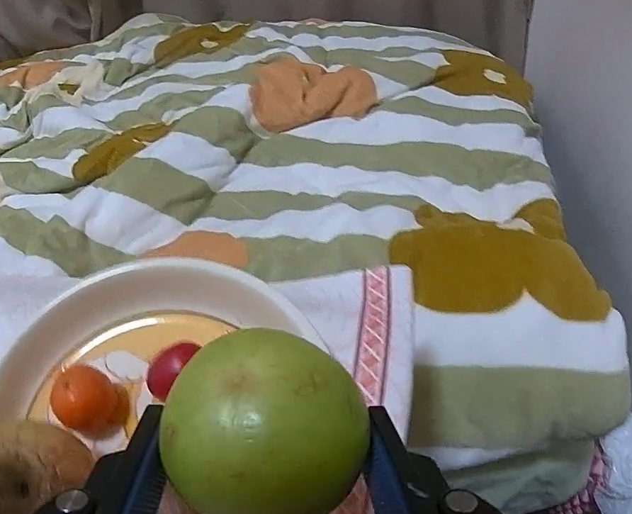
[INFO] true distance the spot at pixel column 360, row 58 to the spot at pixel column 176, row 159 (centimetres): 46.1
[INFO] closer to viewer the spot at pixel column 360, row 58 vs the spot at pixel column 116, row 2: spot at pixel column 360, row 58
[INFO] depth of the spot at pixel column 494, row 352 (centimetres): 33.8
